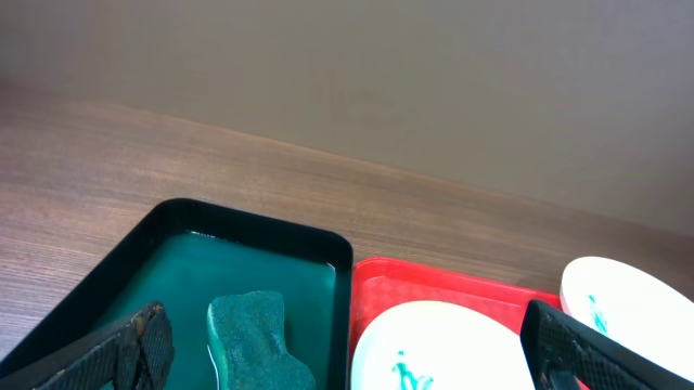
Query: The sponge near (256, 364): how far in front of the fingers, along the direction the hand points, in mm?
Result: 84 millimetres
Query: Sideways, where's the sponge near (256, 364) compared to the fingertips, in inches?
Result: 2.3 inches left
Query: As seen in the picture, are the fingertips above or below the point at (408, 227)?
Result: below
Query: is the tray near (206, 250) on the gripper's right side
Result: no
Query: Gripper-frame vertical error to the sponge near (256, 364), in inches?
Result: 4.9 inches down
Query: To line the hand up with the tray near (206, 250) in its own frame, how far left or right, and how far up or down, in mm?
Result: 135 millimetres left; 123 millimetres down
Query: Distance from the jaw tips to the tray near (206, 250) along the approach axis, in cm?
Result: 20.7 centimetres
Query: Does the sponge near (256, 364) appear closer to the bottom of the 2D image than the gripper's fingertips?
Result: yes
